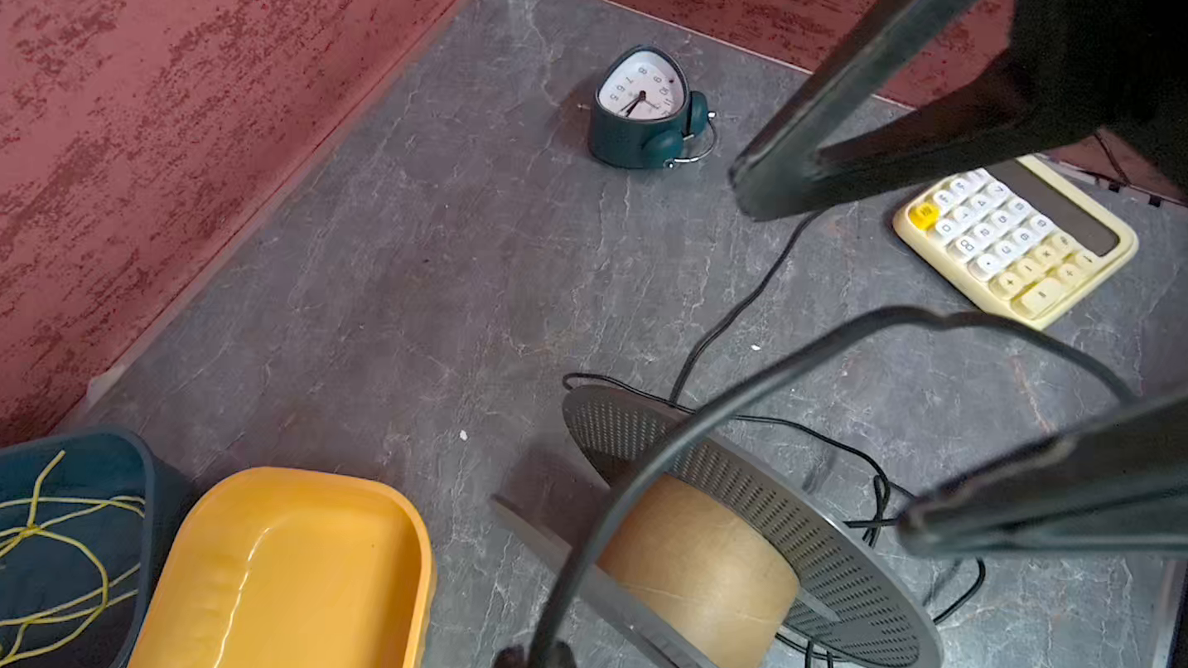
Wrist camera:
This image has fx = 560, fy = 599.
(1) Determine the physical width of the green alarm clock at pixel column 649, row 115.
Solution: about 10.1 cm
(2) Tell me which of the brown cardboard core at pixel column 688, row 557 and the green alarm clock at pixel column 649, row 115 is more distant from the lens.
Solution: the green alarm clock
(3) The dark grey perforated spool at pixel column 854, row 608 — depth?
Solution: about 23.6 cm
